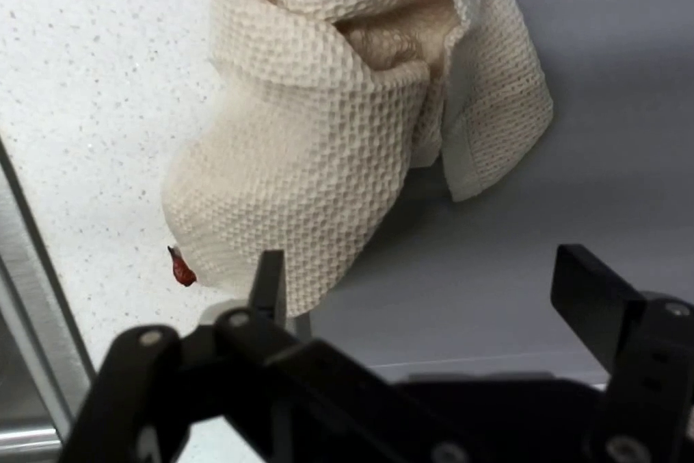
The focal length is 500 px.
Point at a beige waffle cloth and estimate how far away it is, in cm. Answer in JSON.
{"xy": [301, 148], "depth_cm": 20.1}
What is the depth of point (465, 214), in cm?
32.6
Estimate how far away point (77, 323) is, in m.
0.355
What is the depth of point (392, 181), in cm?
21.0
